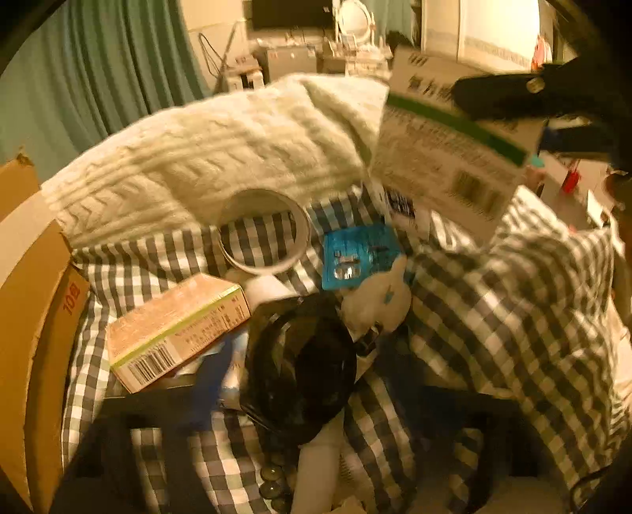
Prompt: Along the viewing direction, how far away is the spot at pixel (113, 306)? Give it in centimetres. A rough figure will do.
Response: ~17 cm.

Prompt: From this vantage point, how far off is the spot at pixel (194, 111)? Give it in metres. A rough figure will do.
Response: ~0.20 m.

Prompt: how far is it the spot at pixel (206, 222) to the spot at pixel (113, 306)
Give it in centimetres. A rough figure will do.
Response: ~12 cm.

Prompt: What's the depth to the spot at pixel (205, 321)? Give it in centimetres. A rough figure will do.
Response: ~14 cm.

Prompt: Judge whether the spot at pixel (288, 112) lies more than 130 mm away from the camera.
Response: Yes.

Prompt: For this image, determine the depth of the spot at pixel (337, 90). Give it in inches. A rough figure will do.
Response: ~9 in.

